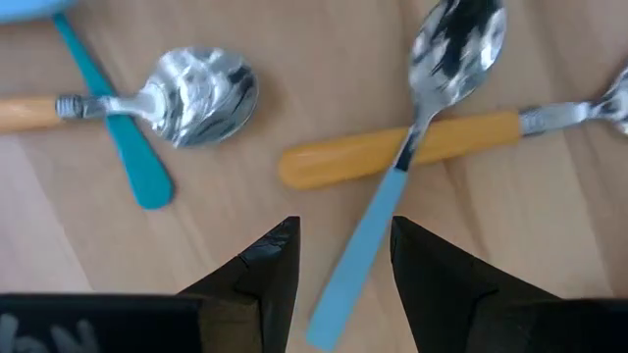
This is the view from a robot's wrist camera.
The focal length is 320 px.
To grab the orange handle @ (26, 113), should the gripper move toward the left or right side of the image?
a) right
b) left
b
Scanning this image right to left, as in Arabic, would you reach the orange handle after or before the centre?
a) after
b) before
a
